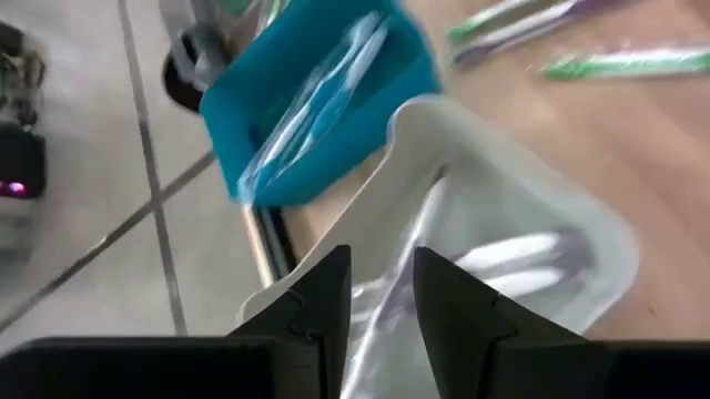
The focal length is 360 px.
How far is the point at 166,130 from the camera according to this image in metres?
1.944

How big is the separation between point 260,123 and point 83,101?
2.947 m

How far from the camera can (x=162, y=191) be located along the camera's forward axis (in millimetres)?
1870

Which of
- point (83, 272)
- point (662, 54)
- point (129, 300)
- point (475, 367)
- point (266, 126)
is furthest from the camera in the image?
point (83, 272)

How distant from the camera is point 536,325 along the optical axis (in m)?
0.062

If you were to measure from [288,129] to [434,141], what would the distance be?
120mm

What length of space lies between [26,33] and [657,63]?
4743 mm

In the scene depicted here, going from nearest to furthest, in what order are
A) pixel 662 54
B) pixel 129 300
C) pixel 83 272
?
pixel 662 54, pixel 129 300, pixel 83 272

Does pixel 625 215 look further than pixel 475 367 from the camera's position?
Yes

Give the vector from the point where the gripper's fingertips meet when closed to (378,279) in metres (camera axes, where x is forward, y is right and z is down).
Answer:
(0.174, 0.007, 0.042)

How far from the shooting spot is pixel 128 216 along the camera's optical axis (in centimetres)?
199.6

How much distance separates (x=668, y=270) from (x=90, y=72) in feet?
10.968

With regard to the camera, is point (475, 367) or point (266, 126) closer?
point (475, 367)

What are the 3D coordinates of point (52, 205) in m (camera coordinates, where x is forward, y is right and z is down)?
(2.513, -2.158, 0.019)

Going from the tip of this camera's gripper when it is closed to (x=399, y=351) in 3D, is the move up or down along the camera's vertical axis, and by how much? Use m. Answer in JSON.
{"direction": "down", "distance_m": 0.091}

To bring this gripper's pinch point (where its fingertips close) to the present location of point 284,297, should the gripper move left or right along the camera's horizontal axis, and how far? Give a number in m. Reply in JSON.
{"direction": "left", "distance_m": 0.025}

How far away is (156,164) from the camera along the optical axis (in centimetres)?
193.7

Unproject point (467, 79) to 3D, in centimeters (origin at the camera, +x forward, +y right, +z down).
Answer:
(27.9, 8.6, -9.6)

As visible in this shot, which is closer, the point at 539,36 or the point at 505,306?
the point at 505,306

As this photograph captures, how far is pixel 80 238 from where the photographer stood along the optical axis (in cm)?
222.7

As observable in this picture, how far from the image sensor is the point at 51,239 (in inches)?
95.43

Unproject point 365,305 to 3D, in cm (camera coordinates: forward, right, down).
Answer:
(27.4, 0.6, 7.8)

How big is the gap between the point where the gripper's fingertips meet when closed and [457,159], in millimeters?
159

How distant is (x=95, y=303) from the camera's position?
200.9 centimetres

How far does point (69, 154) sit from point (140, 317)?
5.014 feet

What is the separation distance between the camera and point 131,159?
6.839ft

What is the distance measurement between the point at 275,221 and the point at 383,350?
0.149 metres
